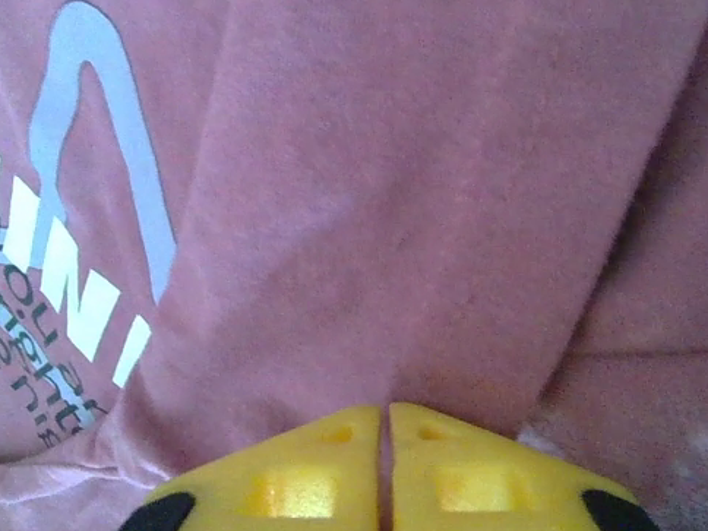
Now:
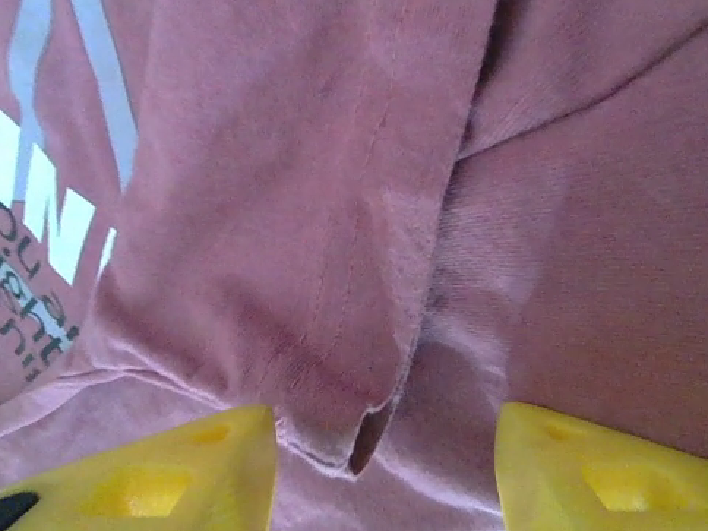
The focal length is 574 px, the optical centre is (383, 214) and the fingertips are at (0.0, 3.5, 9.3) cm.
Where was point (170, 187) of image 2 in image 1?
[215, 319]
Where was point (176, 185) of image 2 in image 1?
[222, 318]
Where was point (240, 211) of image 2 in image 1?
[291, 346]
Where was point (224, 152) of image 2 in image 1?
[278, 293]
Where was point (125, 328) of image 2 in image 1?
[158, 449]
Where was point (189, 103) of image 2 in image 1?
[242, 242]
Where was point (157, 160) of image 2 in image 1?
[201, 287]
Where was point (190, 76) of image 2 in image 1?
[245, 215]
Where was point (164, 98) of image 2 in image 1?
[212, 229]
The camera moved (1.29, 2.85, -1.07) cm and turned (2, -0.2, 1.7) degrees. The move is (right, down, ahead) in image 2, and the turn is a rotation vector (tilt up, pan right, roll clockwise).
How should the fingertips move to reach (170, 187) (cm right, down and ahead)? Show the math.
Same point in image 1: (215, 319)
Lens distortion: small
With the camera's turn undone = (215, 319) rotated by (-2, 0.2, -1.7) degrees = (219, 345)
Disparity in y = 345 − 187 = 158 px
Pixels from centre = 345 − 214 = 131 px
Depth = (focal length × move down − pixels from centre × move ahead) / disparity = (574 × 2.85 − 131 × (-1.07)) / 158 = (1635.9 − (-140.17)) / 158 = 1776.07 / 158 = 11.2 cm
Right of the camera = (x − centre x) × depth / focal length = (170 − 383) × 11.2 / 574 = -4.2 cm
Down from the camera = (y − centre y) × depth / focal length = (187 − 214) × 11.2 / 574 = -0.5 cm
From the fingertips = (right, down, depth) − fingertips = (-4.2, -0.5, 11.2) − (0.0, 3.5, 9.3) = (-4.2, -4.0, 1.9) cm
Between the fingers? no
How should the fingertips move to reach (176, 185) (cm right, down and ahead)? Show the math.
Same point in image 1: (222, 318)
Lens distortion: small
With the camera's turn undone = (222, 318) rotated by (-2, 0.2, -1.7) degrees = (226, 343)
Disparity in y = 343 − 185 = 158 px
Pixels from centre = 343 − 214 = 129 px
Depth = (focal length × move down − pixels from centre × move ahead) / disparity = (574 × 2.85 − 129 × (-1.07)) / 158 = (1635.9 − (-138.03)) / 158 = 1773.93 / 158 = 11.2 cm
Right of the camera = (x − centre x) × depth / focal length = (176 − 383) × 11.2 / 574 = -4.0 cm
Down from the camera = (y − centre y) × depth / focal length = (185 − 214) × 11.2 / 574 = -0.6 cm
From the fingertips = (right, down, depth) − fingertips = (-4.0, -0.6, 11.2) − (0.0, 3.5, 9.3) = (-4.0, -4.1, 1.9) cm
Between the fingers? no
